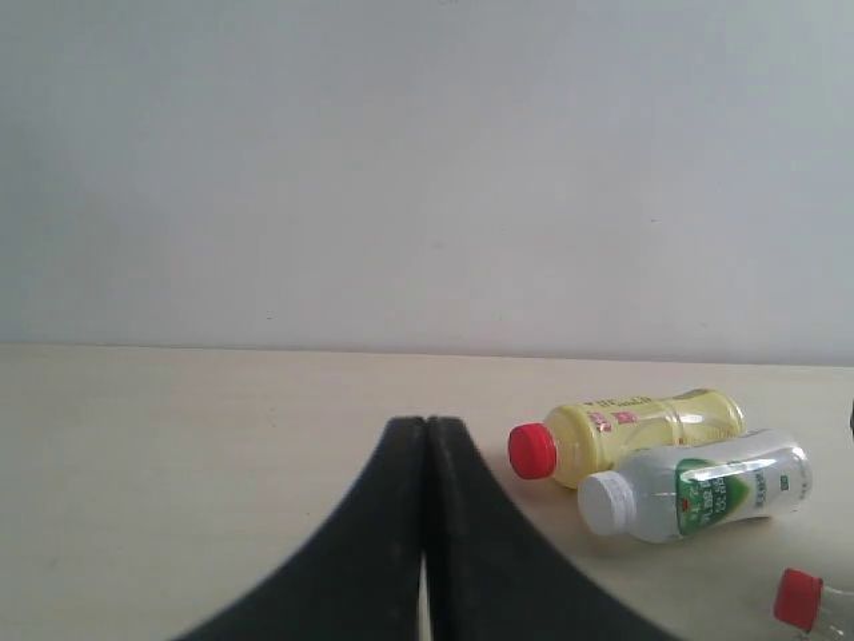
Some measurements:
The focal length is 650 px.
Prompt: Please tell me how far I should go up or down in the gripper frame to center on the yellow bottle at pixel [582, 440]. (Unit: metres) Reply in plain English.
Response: In the end effector's frame, the vertical correction needed to align with the yellow bottle at pixel [582, 440] is 0.203m down.

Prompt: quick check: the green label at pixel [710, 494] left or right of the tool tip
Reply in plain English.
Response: Relative to the gripper, the green label at pixel [710, 494] is on the right.

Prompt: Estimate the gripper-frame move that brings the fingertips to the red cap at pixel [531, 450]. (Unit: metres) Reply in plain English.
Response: The TCP reaches the red cap at pixel [531, 450] after a tool-frame translation of 0.078m to the right, 0.212m down and 0.317m forward.

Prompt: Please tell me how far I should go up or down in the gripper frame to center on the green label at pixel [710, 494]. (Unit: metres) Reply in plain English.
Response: The up/down offset of the green label at pixel [710, 494] from the tool axis, in the gripper's frame, is 0.213m down.

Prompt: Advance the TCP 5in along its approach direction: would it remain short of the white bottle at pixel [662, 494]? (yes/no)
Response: yes

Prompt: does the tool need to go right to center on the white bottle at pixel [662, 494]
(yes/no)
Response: yes

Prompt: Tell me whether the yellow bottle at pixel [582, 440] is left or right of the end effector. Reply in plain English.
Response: Aligning the TCP with the yellow bottle at pixel [582, 440] requires a shift to the right.

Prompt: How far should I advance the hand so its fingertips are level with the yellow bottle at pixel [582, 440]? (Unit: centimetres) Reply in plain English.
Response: The along-axis distance from the fingertips to the yellow bottle at pixel [582, 440] works out to 31.8cm.

